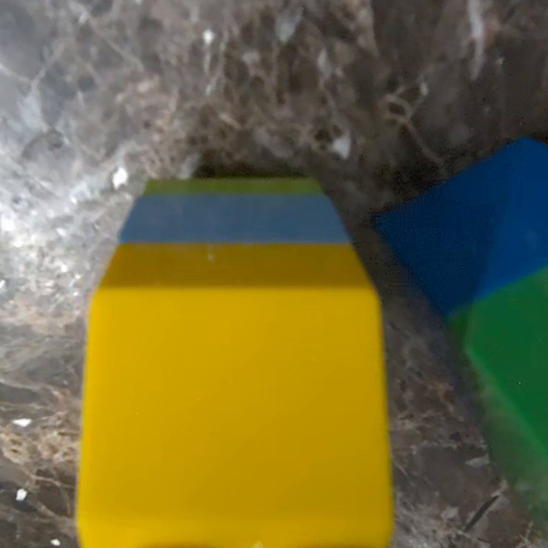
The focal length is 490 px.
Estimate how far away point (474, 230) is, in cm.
8.2
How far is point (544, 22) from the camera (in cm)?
8.7
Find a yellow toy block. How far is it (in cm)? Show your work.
Position in the image: (232, 488)
Opposite edges: (81, 447), (387, 448)
Size in pixels = sqrt((387 - 81)**2 + (448 - 447)**2) = 306 px
Physical size ~ 3.2 cm
Depth = focal length * physical size / size in pixels = 490 * 3.2 / 306 = 5.1 cm
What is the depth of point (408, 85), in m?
0.09
